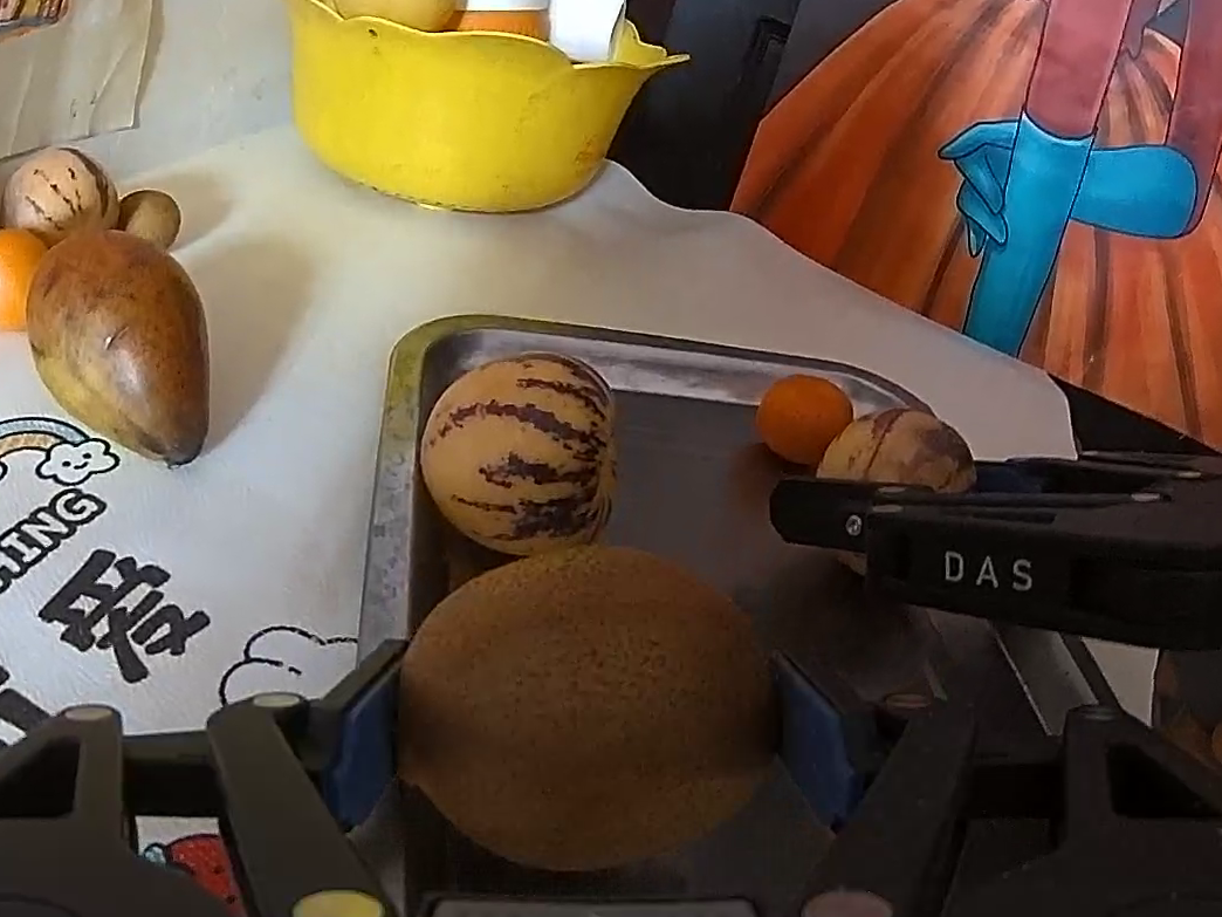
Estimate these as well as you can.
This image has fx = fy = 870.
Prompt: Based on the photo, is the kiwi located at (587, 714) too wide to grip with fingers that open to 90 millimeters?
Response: No

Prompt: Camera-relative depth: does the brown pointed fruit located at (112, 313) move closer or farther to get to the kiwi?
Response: closer

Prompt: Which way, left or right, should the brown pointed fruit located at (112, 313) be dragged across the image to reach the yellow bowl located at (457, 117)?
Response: right

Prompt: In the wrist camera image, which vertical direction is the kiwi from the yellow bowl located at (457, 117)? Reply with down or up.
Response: down

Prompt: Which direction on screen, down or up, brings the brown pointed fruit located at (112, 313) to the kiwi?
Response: down

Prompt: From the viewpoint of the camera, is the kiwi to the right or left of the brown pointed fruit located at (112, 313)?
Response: right

